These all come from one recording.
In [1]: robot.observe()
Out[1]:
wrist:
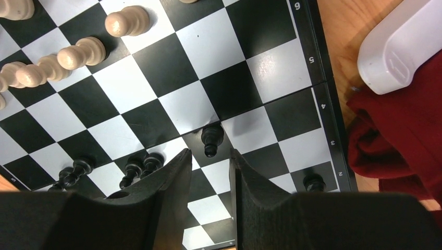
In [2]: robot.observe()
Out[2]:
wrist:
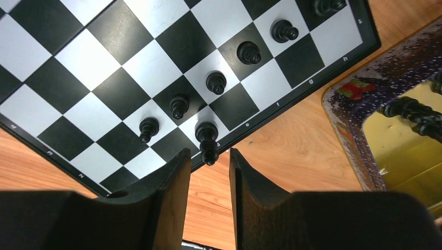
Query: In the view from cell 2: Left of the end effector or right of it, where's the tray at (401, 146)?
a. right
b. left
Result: a
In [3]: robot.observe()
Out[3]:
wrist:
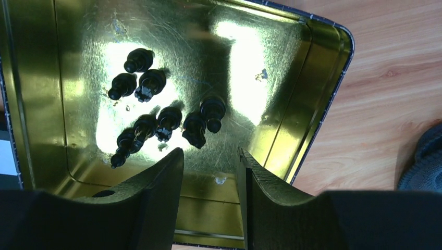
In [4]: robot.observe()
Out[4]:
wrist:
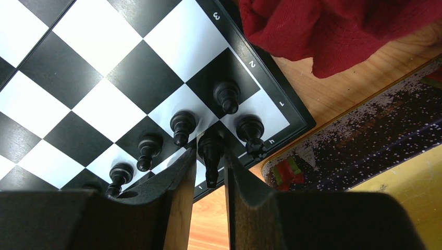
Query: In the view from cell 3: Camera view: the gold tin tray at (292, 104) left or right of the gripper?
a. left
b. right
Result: b
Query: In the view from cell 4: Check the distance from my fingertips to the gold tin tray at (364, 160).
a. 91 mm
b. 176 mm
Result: a
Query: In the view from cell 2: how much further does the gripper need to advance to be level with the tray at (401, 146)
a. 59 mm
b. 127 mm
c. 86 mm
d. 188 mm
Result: a
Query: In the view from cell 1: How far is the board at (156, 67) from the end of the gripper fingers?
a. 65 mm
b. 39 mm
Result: a
